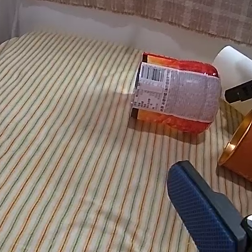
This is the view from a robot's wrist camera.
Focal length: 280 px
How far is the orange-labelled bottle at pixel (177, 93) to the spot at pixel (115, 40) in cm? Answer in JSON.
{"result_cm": 22.9}

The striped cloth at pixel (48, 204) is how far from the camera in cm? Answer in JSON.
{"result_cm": 23.8}

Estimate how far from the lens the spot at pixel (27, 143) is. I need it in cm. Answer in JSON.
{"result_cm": 28.3}

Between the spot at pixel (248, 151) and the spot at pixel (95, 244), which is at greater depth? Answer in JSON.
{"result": "spot at pixel (248, 151)"}

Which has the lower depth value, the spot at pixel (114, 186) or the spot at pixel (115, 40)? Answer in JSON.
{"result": "spot at pixel (114, 186)"}

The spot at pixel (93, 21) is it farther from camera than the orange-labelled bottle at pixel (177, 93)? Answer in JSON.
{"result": true}

